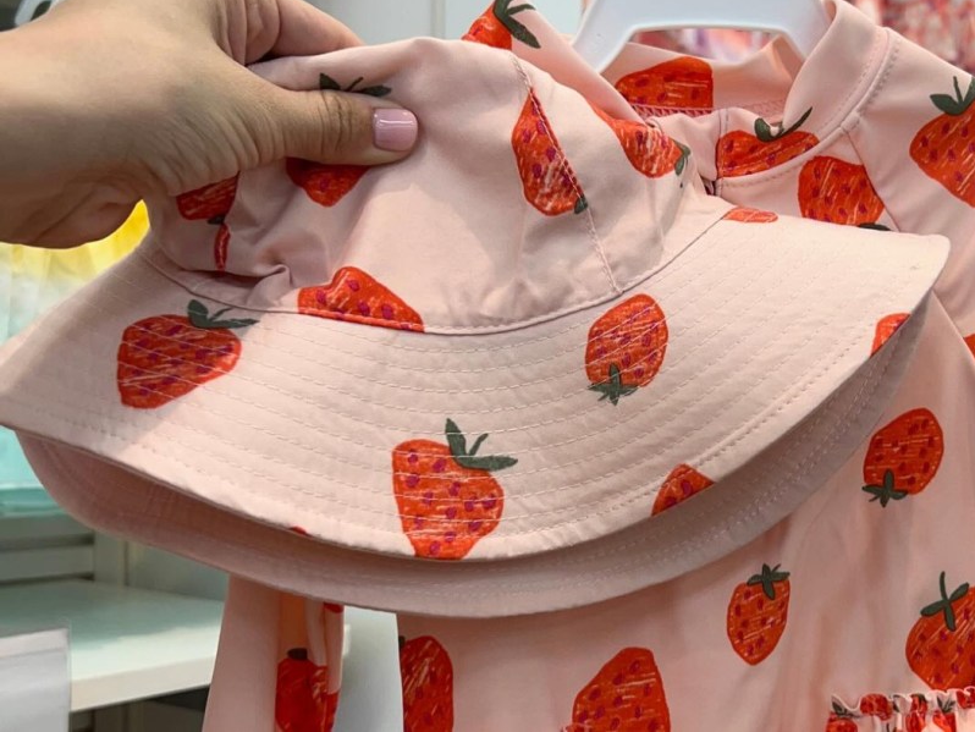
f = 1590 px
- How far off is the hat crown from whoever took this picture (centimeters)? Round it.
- 47 cm
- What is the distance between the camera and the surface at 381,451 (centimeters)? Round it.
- 45 cm
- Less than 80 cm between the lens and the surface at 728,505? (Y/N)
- Y
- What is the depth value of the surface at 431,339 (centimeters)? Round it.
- 46 cm
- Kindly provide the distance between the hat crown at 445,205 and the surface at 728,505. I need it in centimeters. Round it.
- 13 cm
